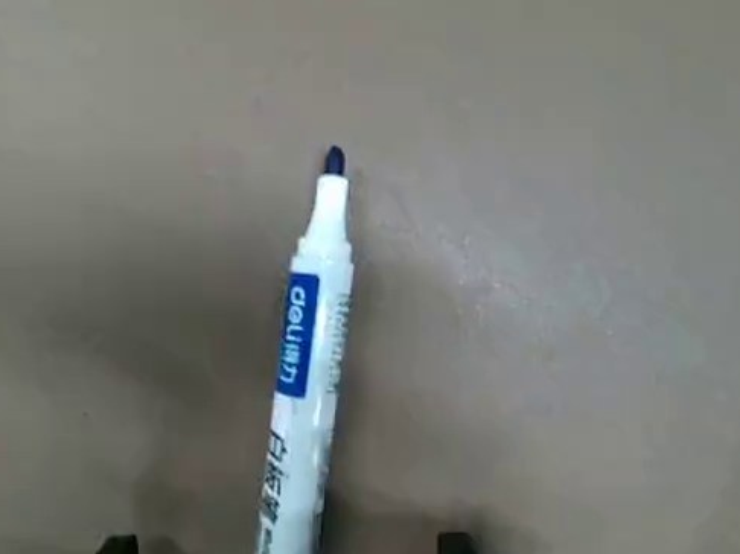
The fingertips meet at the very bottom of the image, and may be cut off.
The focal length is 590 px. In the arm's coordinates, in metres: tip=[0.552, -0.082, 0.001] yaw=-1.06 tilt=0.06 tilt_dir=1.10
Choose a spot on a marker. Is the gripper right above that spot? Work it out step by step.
Marker: at (302, 426)
Going straight down, the gripper lands at: (293, 545)
Gap right in the image ~ 0.004 m
Gap up in the image ~ 0.036 m
Image right, in the arm's axes = (cos(yaw), sin(yaw)) = (cos(-1.06), sin(-1.06)) = (0.489, -0.872)
Image up, in the arm's axes = (-sin(yaw), cos(yaw)) = (0.872, 0.489)
Move = gap right * image right + gap up * image up = 0.004 * (0.489, -0.872) + 0.036 * (0.872, 0.489) = (0.033, 0.014) m
Goal = tip + move = (0.552, -0.082) + (0.033, 0.014) = (0.585, -0.068) m
Distance to move = sqrt(0.033**2 + 0.014**2) = 0.036 m
Lined up (within 0.02 m)? 0.036 >= 0.02, so no
